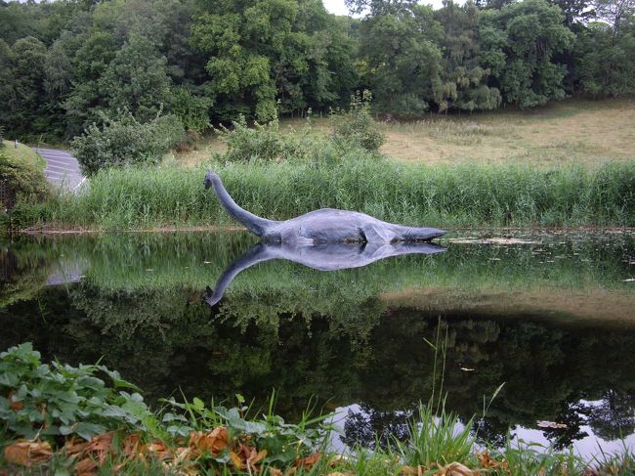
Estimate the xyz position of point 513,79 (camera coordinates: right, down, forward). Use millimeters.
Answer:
(15701, -12686, 49906)

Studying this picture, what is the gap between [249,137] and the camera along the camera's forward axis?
20.3m

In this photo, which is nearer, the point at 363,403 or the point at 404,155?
the point at 363,403

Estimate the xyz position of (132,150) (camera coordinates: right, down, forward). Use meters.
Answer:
(-6.02, -2.86, 20.23)

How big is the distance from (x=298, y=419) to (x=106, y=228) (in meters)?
11.9

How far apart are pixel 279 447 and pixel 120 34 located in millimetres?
47445

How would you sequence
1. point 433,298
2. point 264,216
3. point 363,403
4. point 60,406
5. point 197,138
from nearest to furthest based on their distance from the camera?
point 60,406 → point 363,403 → point 433,298 → point 264,216 → point 197,138

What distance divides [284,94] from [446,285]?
44433 millimetres

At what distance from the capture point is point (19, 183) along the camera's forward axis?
15203 mm

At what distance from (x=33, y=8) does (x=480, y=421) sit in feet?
231

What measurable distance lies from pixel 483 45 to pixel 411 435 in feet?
170

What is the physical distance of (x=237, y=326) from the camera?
5.60 m

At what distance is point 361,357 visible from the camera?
4629mm

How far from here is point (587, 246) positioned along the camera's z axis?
429 inches

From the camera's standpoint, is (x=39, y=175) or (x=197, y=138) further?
(x=197, y=138)

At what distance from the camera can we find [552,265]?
28.9ft

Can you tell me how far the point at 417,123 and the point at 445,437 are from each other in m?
44.8

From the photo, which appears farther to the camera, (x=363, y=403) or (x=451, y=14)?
(x=451, y=14)

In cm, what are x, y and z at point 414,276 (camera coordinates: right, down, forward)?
(126, 49, 807)

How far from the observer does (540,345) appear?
489 centimetres

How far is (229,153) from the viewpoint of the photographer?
67.0 ft

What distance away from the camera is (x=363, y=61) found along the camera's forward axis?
5194 centimetres

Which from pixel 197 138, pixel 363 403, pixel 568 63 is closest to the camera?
pixel 363 403
